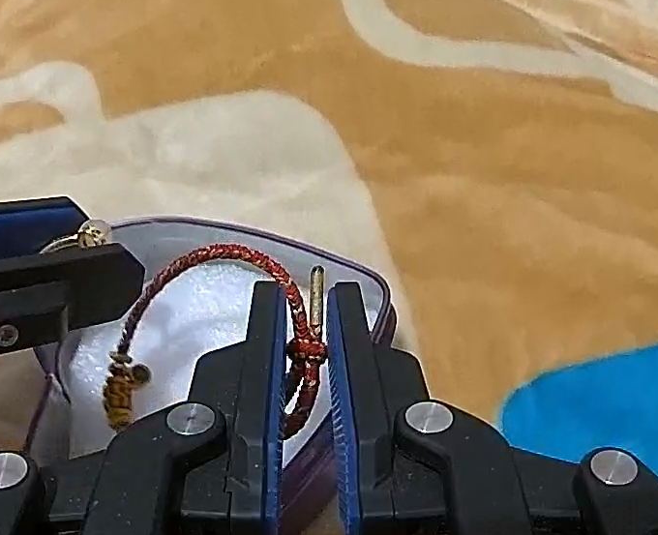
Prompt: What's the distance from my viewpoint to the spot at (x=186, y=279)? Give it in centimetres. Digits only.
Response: 16.3

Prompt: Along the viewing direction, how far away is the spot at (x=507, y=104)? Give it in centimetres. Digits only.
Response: 22.2

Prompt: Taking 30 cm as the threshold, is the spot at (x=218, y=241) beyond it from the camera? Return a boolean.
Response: False

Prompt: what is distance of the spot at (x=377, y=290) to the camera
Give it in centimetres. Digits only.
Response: 14.9

